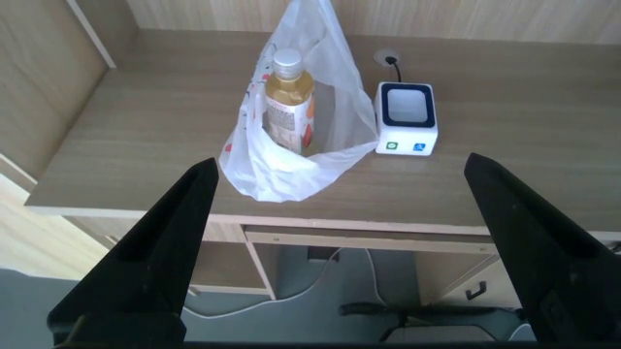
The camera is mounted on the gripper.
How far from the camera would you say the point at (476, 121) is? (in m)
0.565 m
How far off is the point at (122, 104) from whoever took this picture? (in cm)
59.1 cm
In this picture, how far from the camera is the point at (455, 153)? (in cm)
52.5 cm
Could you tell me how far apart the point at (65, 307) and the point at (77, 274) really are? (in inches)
44.9 in
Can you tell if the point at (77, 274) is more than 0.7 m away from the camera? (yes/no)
yes
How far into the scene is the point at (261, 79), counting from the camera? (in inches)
16.3 in
